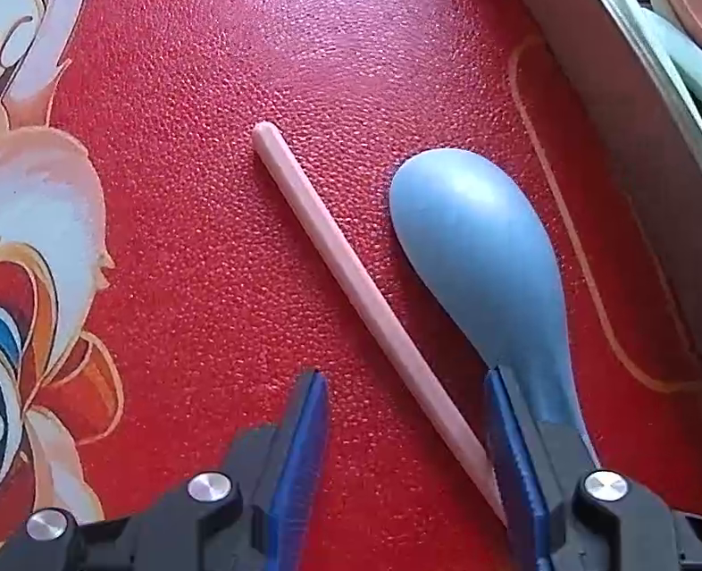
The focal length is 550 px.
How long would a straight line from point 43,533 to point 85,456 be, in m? 0.061 m
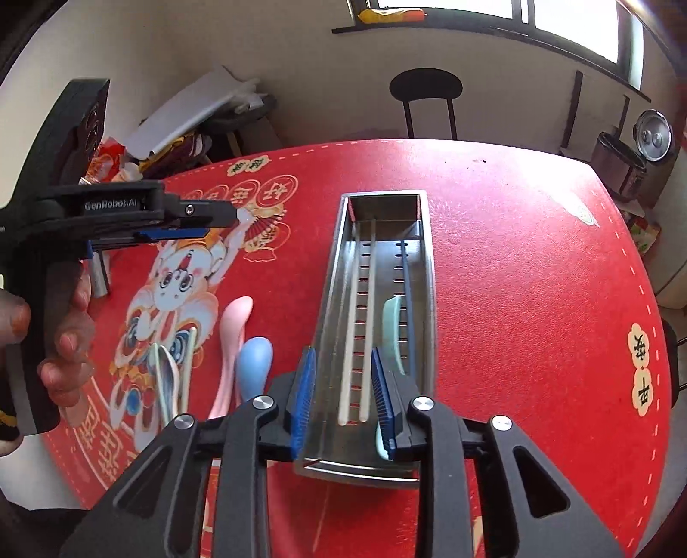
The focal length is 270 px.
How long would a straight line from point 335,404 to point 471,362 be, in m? 0.128 m
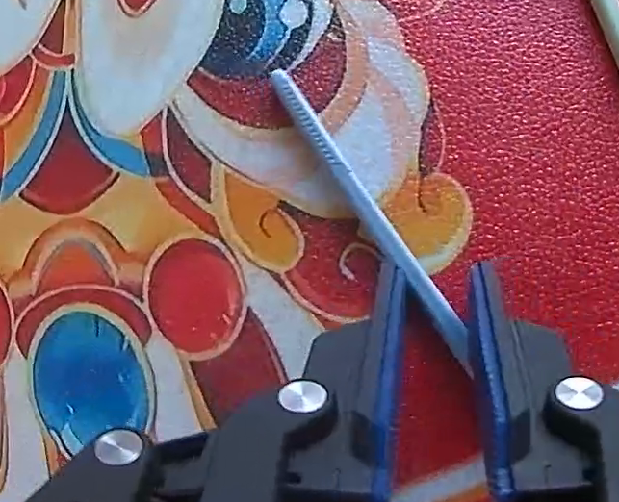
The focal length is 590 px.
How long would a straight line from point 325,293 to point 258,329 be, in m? 0.018 m
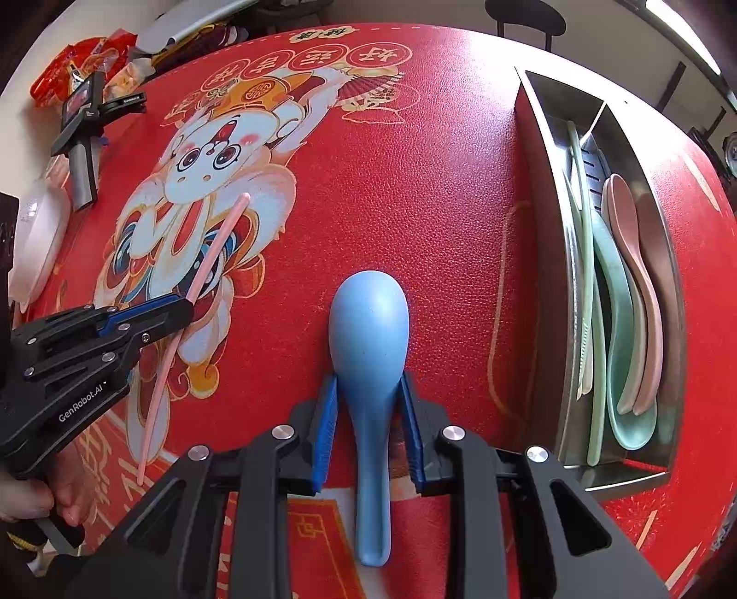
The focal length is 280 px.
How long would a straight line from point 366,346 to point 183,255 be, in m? 0.152 m
